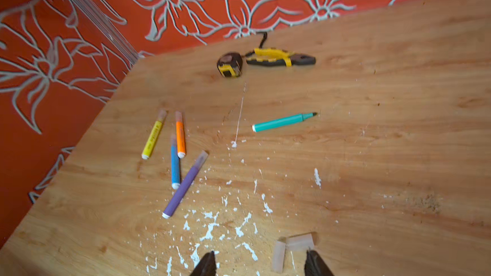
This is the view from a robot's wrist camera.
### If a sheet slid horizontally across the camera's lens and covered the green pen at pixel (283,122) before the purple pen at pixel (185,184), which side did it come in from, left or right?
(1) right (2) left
1

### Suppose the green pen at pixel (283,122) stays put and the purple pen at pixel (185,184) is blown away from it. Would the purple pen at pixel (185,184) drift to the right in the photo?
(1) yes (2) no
2

